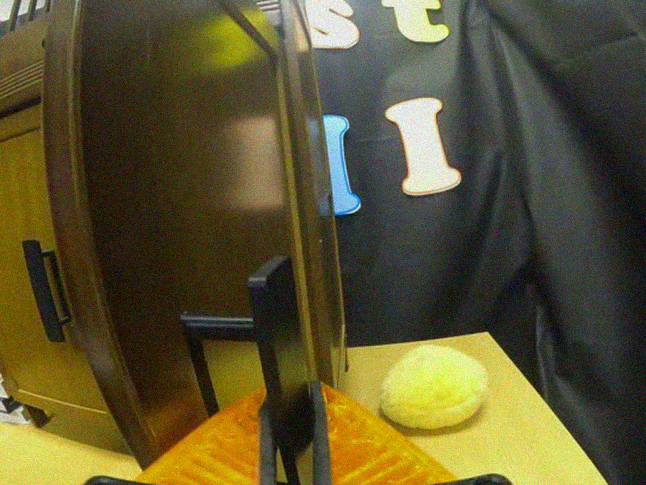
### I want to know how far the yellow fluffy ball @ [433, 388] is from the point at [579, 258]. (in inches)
roughly 20 inches

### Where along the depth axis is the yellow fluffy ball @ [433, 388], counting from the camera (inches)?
roughly 19 inches

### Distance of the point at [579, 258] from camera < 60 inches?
yes

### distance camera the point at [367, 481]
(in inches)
roughly 3 inches

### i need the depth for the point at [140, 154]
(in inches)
roughly 4 inches

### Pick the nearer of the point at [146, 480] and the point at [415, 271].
the point at [146, 480]

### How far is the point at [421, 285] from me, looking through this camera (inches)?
roughly 42 inches

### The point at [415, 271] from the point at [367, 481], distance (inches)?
roughly 40 inches

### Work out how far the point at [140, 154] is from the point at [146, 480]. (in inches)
roughly 4 inches

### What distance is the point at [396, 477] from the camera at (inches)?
roughly 3 inches

